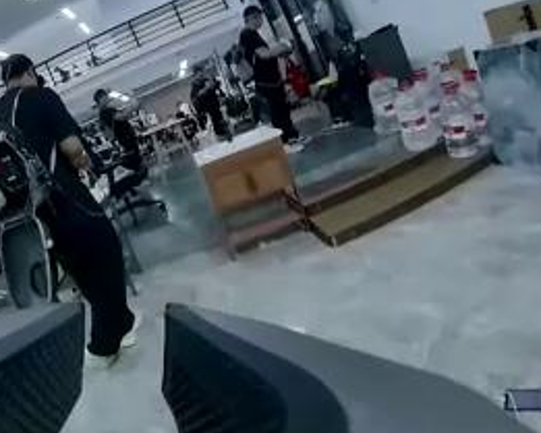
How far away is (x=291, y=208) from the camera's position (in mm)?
2639

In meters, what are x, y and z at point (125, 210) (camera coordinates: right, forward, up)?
(-1.425, 2.951, 0.033)

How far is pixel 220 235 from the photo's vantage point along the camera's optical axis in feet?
8.972

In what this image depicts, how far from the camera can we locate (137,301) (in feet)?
7.098

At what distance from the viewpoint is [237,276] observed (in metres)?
2.194

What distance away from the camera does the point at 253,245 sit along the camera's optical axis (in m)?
2.528

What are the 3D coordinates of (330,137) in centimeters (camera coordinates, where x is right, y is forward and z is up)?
(67.1, 354.9, 82.2)

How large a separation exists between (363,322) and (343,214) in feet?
3.071

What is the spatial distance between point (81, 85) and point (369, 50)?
3598 millimetres

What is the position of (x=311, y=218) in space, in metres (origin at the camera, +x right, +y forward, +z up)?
(0.296, 2.421, -0.016)

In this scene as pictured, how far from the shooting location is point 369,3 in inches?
135.22

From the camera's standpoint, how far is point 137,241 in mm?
2537

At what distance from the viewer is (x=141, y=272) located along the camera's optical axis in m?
2.559

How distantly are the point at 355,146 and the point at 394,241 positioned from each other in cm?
126.3

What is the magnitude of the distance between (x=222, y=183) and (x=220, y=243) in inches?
27.78

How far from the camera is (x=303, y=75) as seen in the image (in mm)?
5969

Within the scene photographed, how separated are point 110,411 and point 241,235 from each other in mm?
1491
